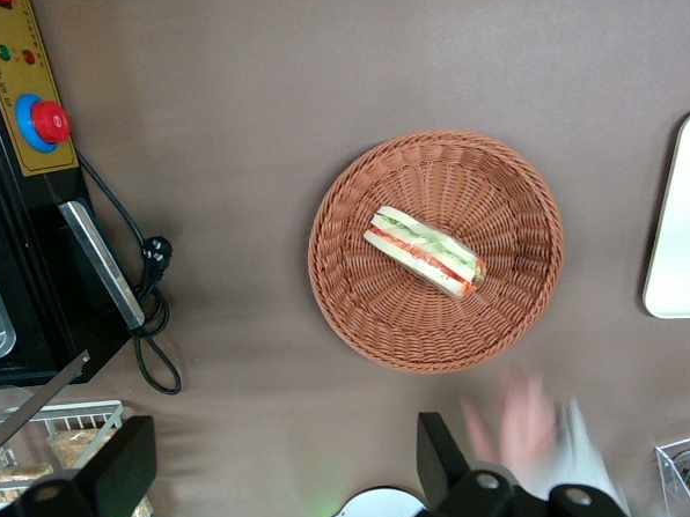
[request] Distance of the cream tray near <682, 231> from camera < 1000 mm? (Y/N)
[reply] Y.
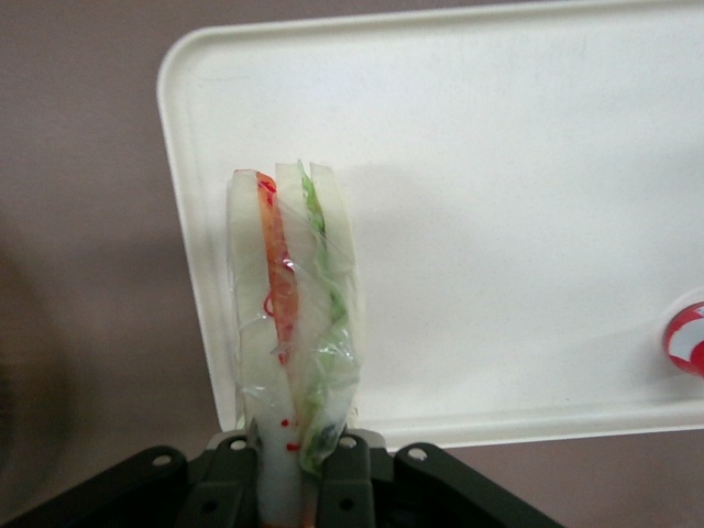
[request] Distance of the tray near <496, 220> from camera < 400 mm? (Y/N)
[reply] Y.
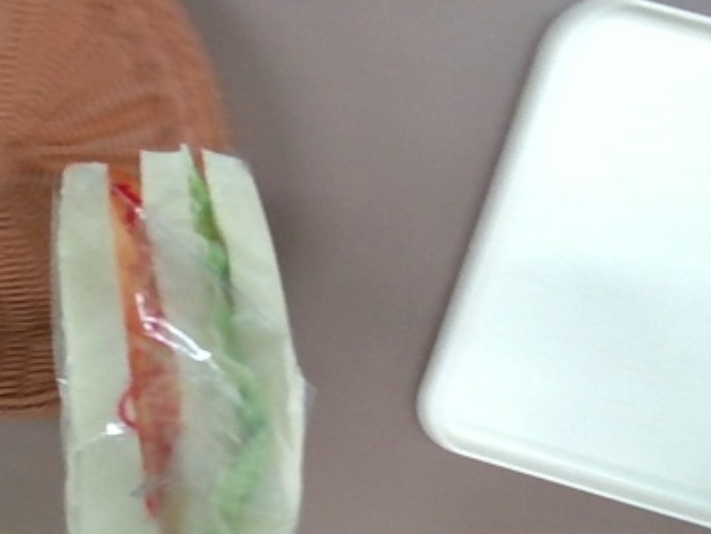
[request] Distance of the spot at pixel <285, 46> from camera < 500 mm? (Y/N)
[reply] Y.
